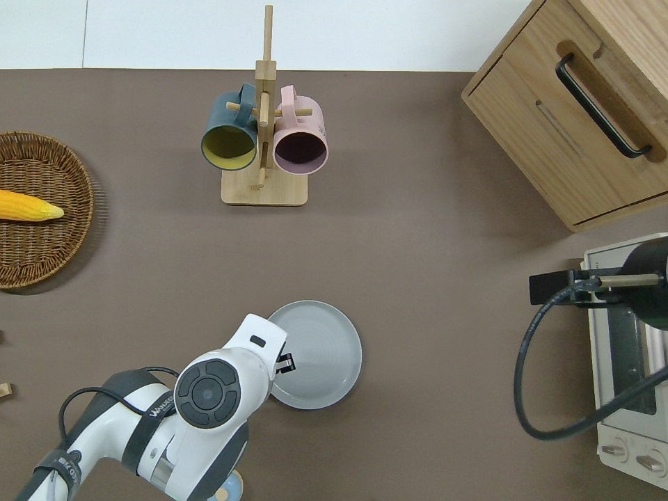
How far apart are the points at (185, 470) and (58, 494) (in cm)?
12.3
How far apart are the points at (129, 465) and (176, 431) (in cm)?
8.7
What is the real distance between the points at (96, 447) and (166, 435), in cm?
7.3
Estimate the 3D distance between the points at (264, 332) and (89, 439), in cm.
24.4
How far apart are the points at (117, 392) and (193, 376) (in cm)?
10.9
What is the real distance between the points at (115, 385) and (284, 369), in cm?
28.5
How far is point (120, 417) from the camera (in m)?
0.54
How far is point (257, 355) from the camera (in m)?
0.63
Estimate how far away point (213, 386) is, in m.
0.50
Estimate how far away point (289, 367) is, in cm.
75.1
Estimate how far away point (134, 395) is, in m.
0.55
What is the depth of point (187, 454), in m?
0.51
